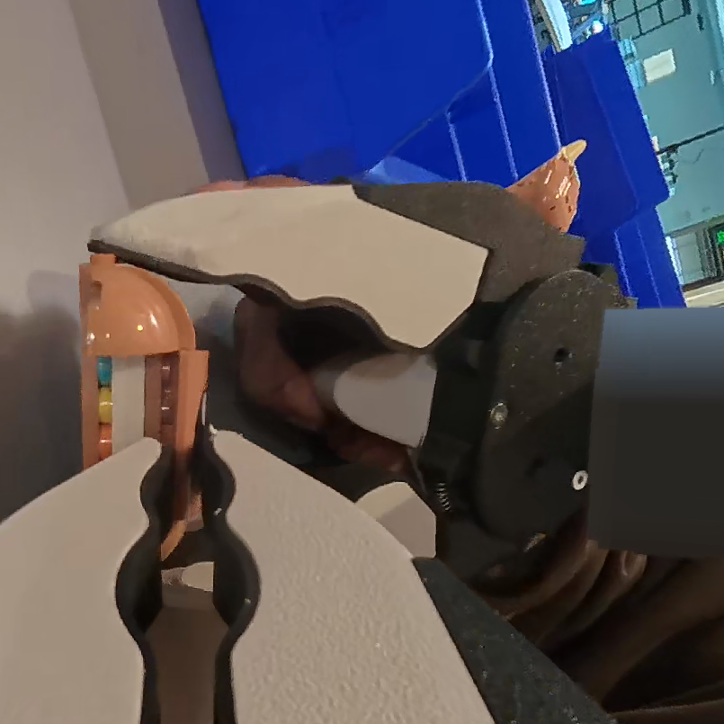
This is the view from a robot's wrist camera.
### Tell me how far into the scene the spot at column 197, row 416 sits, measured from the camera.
135 millimetres

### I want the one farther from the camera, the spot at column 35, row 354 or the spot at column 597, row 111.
the spot at column 597, row 111

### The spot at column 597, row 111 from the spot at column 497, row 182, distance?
498 millimetres

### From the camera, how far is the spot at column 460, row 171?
477 millimetres

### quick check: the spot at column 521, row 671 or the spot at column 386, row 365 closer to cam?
the spot at column 521, row 671

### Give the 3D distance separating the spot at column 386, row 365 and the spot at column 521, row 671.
134 millimetres

